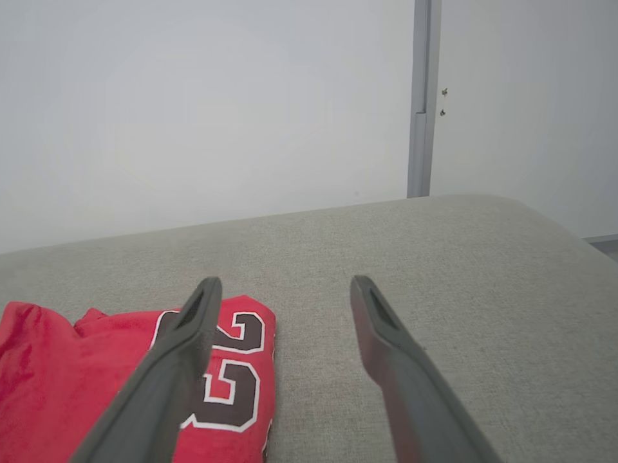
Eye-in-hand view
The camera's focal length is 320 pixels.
Does the spot at pixel (516, 250) or the spot at pixel (253, 359) sit farther from the camera? Answer in JSON.
=> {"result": "spot at pixel (516, 250)"}
Would you say the garment located at (61, 379) lies more than 30 cm from where the camera is? Answer in JSON.
=> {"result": false}
Determine the distance from the spot at pixel (38, 439) to the garment located at (61, 379). Use cm. Answer in JSON.
=> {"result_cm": 3.5}
What's the distance between the spot at pixel (255, 410) and the spot at pixel (516, 250) in cm? Answer in JSON.
=> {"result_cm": 30.2}
